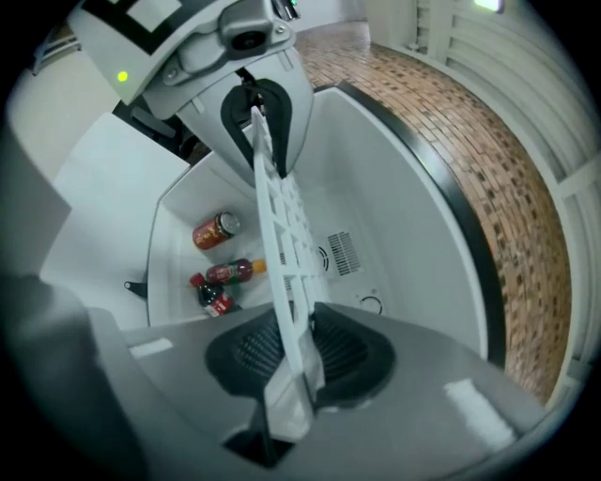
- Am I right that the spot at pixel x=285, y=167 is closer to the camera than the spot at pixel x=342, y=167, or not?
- yes
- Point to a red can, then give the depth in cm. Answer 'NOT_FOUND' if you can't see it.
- x=214, y=230, 27.9 centimetres
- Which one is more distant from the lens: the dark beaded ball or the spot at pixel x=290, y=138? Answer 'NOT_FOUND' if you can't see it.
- NOT_FOUND
